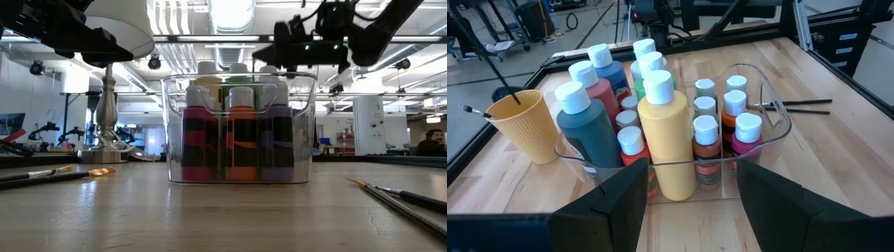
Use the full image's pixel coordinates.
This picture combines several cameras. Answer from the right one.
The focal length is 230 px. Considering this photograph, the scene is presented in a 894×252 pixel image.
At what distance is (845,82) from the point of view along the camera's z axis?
0.436 metres

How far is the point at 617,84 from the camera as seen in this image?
0.305 metres

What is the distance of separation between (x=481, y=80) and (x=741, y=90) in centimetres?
382.2

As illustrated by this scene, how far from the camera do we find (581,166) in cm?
24.4

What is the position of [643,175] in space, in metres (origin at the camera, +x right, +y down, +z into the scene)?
(-0.012, 0.019, 0.092)

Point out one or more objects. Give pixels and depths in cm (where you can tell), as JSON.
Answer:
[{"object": "orange cup", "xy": [520, 129], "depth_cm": 32.8}, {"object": "tray", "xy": [775, 120]}, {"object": "thin paintbrush", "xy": [495, 67]}]

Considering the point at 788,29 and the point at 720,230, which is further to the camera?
the point at 788,29

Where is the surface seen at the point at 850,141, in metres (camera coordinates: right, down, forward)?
(0.258, 0.020, 0.325)

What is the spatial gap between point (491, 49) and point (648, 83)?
436.0 centimetres

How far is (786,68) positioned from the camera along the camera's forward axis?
0.512 metres

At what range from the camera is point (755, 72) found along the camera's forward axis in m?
0.512

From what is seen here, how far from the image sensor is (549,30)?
3770mm

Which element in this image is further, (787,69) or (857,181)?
(787,69)

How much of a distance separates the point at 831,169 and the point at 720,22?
19.06 inches

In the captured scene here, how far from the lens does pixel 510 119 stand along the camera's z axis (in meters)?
0.308

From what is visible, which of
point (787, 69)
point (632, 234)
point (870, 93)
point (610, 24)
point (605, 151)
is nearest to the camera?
point (632, 234)

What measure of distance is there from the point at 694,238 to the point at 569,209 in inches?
8.86

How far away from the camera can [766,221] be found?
3.12 inches
